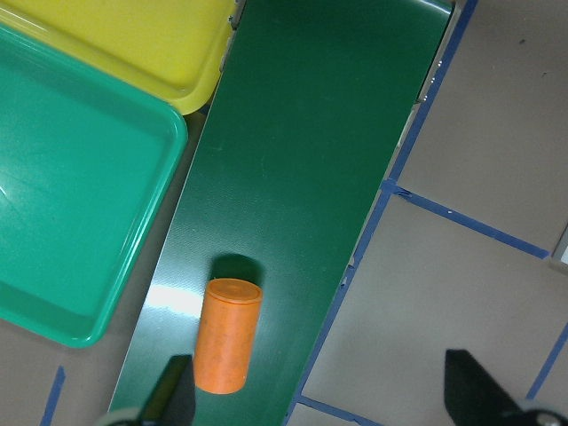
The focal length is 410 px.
What distance separates the spot at pixel column 130, row 203 from the spot at pixel column 547, row 351? In centimeters, please. Answer: about 46.7 cm
is the spot at pixel column 250, row 106 further away than 50 cm from cam Answer: nope
what depth is the spot at pixel column 547, row 351 at
In centimeters, please. Answer: about 45.1 cm
how much further is the spot at pixel column 416, row 210 than the spot at pixel column 273, row 185 from the cam
In centimeters, please. Answer: about 8.1 cm
Estimate the distance between the camera and the spot at pixel column 460, row 47. In centimeters, please. Answer: about 39.0 cm
depth from camera for the spot at pixel column 130, row 203
In centimeters, please. Answer: about 39.4 cm
Could you estimate how far the spot at pixel column 122, row 368 is from the camera? In centimeters, please. Answer: about 35.7 cm
What is the true 3D distance from the spot at pixel column 250, row 106 to the spot at pixel column 460, row 47? In centimeters, please. Answer: about 21.6 cm
